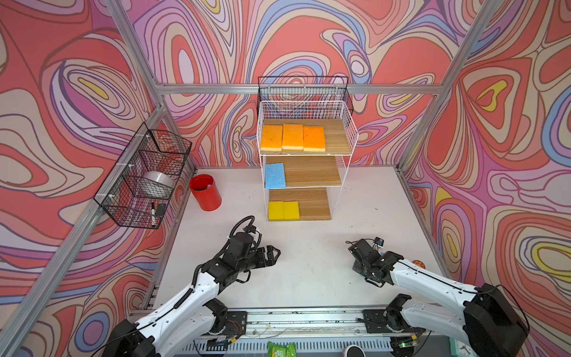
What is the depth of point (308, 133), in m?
0.735
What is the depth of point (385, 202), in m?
1.103
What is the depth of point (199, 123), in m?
1.064
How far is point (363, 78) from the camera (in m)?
0.927
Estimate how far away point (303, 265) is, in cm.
88.1
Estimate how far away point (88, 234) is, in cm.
57.3
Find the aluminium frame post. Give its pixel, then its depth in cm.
(485, 14), 73.3 cm
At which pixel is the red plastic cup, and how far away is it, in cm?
(209, 198), 103.2 cm
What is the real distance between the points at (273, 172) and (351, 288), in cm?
53.7
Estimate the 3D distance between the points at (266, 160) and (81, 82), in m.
0.599
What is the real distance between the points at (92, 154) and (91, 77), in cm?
22.5
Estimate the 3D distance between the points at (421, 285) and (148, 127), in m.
1.025
